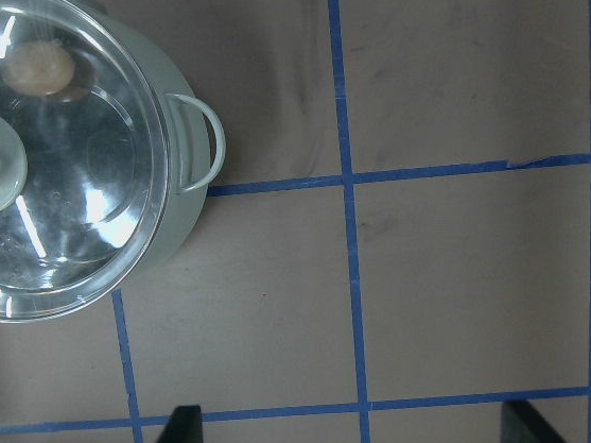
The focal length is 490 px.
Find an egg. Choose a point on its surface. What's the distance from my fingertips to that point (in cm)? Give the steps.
Where the fingertips would meet: at (348, 413), depth ≈ 16.0 cm
Egg: at (38, 68), depth ≈ 39.6 cm
Ahead = object depth - fingertip depth = 39.6 - 16.0 = 23.6 cm
Right of the fingertips ≈ -23.5 cm
Down from the fingertips ≈ -19.0 cm
Straight-line distance = √(ahead² + right² + down²) = √(23.6² + (-23.5)² + (-19.0)²) = 38.3 cm
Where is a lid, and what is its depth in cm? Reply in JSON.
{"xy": [69, 147], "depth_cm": 43.1}
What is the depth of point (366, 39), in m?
0.454
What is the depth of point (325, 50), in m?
0.456
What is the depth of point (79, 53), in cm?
38.8
